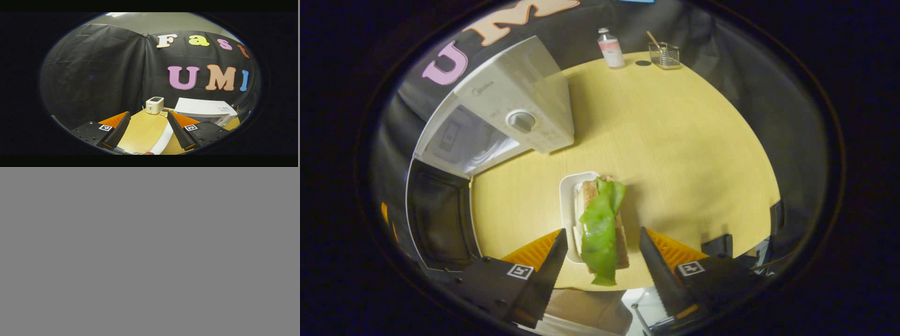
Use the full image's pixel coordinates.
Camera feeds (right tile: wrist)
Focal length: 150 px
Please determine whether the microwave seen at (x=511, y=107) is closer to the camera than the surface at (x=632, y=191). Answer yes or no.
yes
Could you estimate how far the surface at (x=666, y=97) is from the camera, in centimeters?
The surface at (x=666, y=97) sits about 30.4 centimeters away.
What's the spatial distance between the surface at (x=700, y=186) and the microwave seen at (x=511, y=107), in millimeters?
Around 337 millimeters.
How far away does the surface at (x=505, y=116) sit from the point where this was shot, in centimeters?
It's roughly 18.6 centimeters from the lens.
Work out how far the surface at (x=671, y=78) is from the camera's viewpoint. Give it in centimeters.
Approximately 32.4 centimeters.
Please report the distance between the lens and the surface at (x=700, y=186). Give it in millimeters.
The depth is 217 millimeters.
